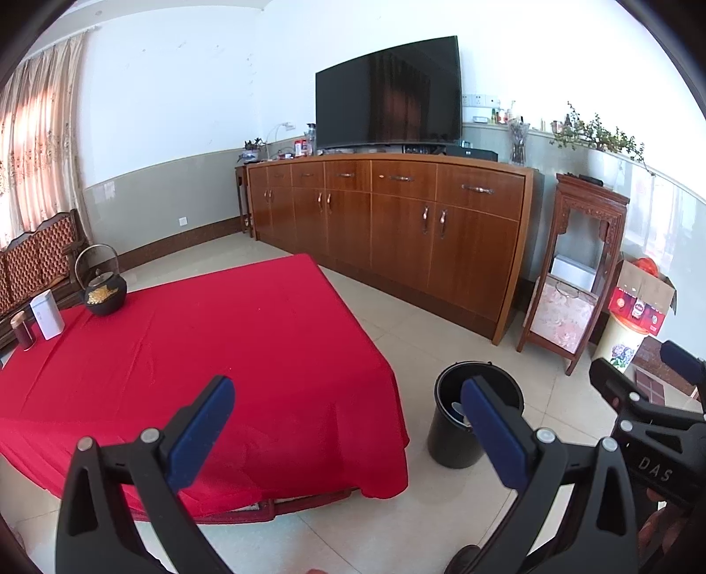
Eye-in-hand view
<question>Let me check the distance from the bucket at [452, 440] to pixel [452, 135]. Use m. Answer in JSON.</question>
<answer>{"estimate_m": 1.347}</answer>
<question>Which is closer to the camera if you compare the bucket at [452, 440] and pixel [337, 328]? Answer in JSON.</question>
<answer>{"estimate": "pixel [337, 328]"}</answer>
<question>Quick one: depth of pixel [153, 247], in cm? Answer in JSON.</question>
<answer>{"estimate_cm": 227.1}</answer>
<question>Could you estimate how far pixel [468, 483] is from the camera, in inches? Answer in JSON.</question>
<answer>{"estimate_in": 22.6}</answer>
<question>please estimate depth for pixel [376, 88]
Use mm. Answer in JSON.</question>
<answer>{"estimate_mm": 1286}</answer>
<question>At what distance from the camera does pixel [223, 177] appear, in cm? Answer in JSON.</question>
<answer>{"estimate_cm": 249.8}</answer>
